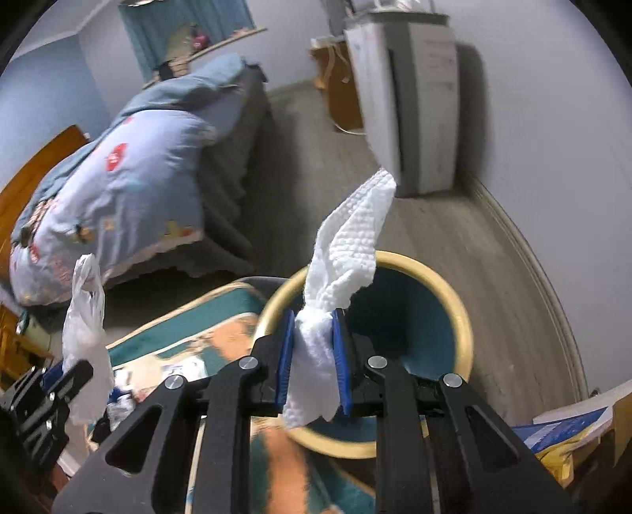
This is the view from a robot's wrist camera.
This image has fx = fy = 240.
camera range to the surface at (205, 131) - 45.8 centimetres
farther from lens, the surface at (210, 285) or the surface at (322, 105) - The surface at (322, 105)
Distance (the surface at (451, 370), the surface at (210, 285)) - 70.4 centimetres
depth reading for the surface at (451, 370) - 22.5 centimetres
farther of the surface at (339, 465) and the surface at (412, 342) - The surface at (412, 342)
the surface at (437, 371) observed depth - 28.2 centimetres
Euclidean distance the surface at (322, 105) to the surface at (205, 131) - 148.6 centimetres
